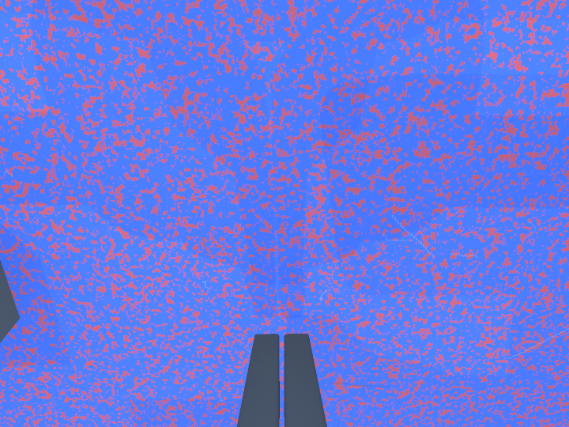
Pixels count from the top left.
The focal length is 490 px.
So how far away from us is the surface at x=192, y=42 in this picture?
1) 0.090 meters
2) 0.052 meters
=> 1) 0.090 meters
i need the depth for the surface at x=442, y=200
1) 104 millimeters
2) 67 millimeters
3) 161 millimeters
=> 1) 104 millimeters
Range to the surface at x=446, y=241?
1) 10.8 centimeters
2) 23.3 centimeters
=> 1) 10.8 centimeters
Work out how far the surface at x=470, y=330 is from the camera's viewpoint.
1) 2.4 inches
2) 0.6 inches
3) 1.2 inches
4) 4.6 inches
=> 4) 4.6 inches
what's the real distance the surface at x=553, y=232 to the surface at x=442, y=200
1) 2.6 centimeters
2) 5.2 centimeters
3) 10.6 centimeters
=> 1) 2.6 centimeters
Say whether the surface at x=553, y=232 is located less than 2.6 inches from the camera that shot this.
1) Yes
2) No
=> 2) No
